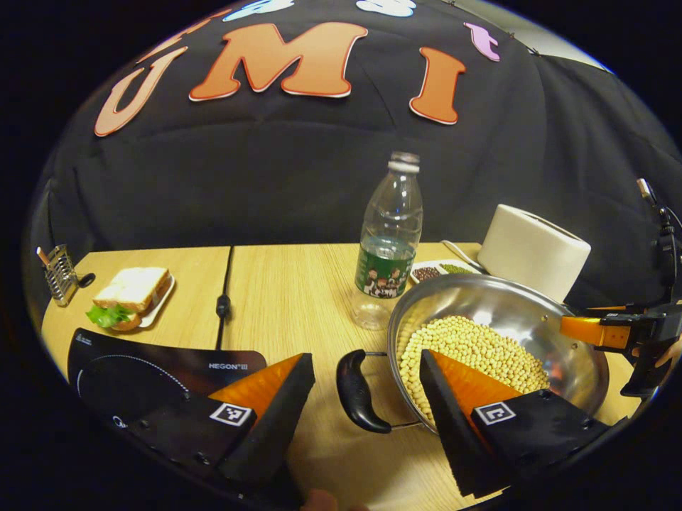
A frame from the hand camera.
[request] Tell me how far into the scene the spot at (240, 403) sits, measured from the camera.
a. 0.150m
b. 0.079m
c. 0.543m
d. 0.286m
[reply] b.
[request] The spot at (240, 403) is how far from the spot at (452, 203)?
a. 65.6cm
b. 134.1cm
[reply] a.
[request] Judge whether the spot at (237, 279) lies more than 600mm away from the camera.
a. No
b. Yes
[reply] a.
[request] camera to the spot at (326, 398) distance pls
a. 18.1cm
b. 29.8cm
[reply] a.
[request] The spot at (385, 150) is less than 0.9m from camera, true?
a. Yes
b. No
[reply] a.
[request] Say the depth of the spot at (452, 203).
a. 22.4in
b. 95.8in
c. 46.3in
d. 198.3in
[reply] a.
